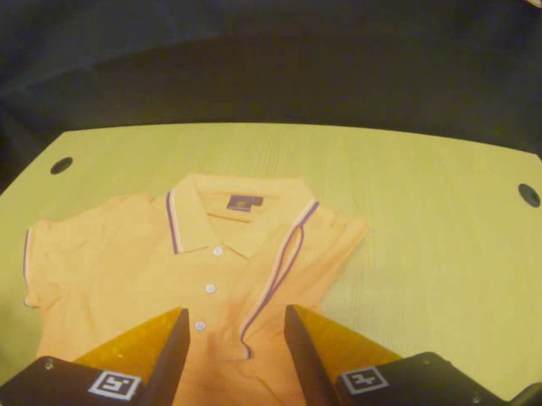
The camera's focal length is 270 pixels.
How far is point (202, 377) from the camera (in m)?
0.167
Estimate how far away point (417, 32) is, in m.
0.252
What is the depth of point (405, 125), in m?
0.399
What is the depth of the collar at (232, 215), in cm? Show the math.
Physical size ≈ 15.6 cm
Edge pixels: (168, 213), (301, 219)
Size in pixels = √((301 - 168)² + (219 - 213)²) = 133 px
Depth = focal length · physical size / size in pixels = 270 · 15.6 / 133 = 31.7 cm
